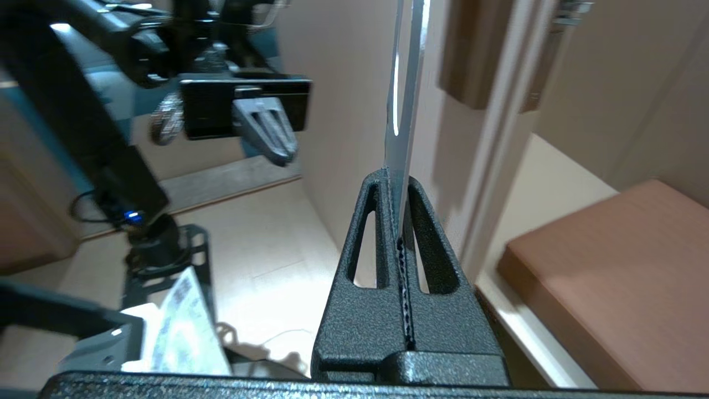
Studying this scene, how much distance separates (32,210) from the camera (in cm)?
128.0

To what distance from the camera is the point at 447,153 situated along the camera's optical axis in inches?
19.61

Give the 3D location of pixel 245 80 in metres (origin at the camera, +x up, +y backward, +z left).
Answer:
(0.098, -0.287, 0.088)

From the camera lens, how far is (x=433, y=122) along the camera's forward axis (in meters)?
0.504

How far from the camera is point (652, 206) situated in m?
0.687

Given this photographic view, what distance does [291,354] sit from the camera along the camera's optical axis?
1.037 metres

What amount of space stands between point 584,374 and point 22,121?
72.30 inches

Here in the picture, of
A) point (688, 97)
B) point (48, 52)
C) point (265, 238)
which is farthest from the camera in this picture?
point (265, 238)

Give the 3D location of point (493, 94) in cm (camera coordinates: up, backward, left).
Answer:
(11.5, -38.0, -14.8)

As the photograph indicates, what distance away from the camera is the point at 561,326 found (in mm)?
596

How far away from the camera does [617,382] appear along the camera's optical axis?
54.4cm

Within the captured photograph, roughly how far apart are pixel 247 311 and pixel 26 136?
106.7cm

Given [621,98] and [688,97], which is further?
[621,98]

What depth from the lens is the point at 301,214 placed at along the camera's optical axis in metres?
1.427

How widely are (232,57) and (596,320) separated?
622 millimetres

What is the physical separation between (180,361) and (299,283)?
83.5cm

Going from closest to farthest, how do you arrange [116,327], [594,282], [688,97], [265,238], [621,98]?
[116,327]
[594,282]
[688,97]
[621,98]
[265,238]

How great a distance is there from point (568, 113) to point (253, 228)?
44.66 inches

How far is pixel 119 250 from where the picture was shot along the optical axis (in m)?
1.413

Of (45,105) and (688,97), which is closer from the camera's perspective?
(45,105)

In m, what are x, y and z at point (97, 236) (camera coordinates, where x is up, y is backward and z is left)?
(-0.143, -1.472, 1.066)

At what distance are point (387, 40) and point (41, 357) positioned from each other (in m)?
1.431

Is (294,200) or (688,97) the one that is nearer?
(688,97)
